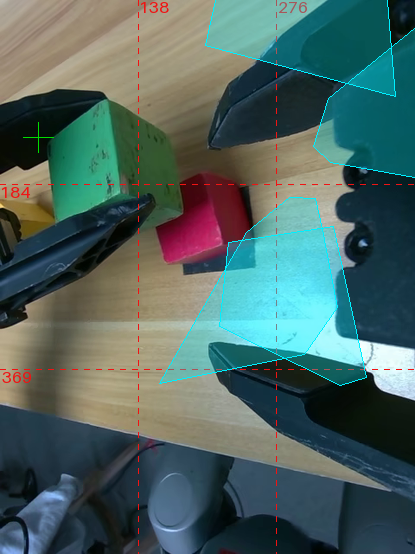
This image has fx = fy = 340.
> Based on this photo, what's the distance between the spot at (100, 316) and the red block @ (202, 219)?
Approximately 15.4 cm
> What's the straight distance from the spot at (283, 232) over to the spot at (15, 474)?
Approximately 254.7 cm
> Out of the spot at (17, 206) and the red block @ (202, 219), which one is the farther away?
The spot at (17, 206)
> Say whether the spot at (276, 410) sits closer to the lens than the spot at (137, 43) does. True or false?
True
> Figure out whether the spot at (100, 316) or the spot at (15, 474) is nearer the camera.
The spot at (100, 316)
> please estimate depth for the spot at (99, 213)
Approximately 12.8 cm
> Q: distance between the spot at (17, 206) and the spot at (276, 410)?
Approximately 29.8 cm
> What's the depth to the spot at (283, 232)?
Approximately 19.6 cm
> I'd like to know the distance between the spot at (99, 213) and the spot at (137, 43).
Approximately 18.5 cm
